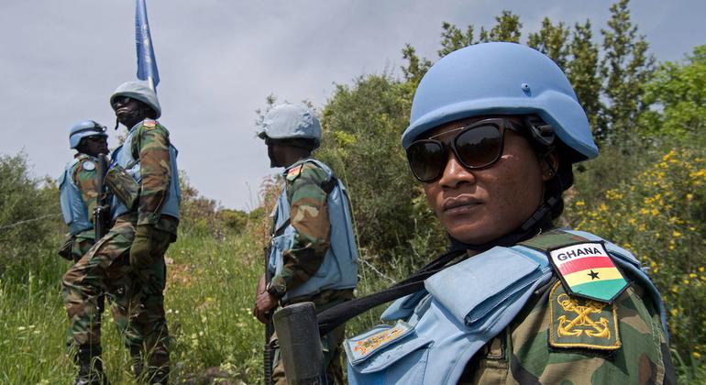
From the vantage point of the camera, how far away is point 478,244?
43.9 inches

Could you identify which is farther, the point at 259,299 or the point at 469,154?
the point at 259,299

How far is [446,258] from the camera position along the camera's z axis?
1317mm

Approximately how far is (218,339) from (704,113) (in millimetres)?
8474

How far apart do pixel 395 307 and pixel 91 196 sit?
4.12m

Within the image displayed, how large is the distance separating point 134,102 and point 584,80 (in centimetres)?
983

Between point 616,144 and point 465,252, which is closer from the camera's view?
point 465,252

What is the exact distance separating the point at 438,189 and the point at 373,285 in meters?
3.53

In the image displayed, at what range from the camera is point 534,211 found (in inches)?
43.5

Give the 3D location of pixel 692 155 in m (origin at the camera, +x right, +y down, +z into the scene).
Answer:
(2.94, -0.32, 4.44)

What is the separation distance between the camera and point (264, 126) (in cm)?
320

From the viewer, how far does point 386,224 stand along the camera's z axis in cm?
665

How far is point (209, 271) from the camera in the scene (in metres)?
6.16

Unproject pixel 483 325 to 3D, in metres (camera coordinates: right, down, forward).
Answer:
(0.22, 0.22, 0.85)

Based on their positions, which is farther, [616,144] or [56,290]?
[616,144]

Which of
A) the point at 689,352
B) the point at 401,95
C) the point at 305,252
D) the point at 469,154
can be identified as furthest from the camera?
the point at 401,95

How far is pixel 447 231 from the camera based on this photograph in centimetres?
115

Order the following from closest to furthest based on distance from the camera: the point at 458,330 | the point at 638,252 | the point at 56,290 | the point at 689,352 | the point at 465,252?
the point at 458,330, the point at 465,252, the point at 689,352, the point at 638,252, the point at 56,290

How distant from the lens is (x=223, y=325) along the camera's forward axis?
15.1 ft

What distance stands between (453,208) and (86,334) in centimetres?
344

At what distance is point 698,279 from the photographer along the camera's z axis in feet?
11.7

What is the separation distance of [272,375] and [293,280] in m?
0.54

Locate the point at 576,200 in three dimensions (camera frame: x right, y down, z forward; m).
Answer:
(3.19, 0.11, 7.35)
